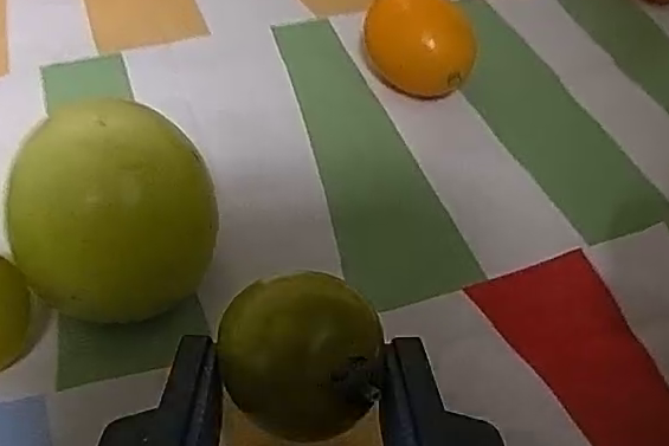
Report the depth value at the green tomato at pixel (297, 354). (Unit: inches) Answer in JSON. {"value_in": 4}
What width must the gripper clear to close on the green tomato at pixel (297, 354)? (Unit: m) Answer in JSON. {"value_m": 0.03}
